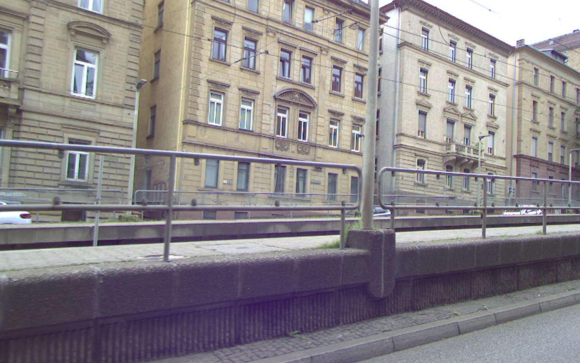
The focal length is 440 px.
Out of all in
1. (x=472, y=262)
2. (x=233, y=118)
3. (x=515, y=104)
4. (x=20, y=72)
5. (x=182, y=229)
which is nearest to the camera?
(x=472, y=262)

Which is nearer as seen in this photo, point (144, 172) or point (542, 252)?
point (542, 252)

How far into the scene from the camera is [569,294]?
22.0 feet

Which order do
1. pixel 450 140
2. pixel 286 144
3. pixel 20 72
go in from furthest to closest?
pixel 450 140 → pixel 286 144 → pixel 20 72

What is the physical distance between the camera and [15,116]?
19.0m

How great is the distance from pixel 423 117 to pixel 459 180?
6526mm

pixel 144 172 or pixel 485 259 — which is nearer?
pixel 485 259

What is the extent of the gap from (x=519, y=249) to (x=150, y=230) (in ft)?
27.8

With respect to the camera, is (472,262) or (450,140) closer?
(472,262)

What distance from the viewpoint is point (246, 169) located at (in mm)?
25916

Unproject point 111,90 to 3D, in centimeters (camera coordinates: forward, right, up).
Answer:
(2138, -874, 427)

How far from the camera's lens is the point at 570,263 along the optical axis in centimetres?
786

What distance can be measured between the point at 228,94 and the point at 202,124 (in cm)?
244

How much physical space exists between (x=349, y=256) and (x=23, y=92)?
19.5 metres

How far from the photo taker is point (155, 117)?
27.5m

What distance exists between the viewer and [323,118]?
29.4m

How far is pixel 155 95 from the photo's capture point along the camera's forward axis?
27.7 m

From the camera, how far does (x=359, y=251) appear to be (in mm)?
4765

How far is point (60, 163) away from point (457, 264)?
62.3 feet

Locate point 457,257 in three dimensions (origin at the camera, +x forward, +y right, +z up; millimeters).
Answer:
(5796, 2155, -940)

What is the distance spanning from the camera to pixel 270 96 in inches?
1065

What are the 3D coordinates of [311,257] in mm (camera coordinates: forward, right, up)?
(4387, 207, -726)

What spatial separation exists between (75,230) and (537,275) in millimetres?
9580
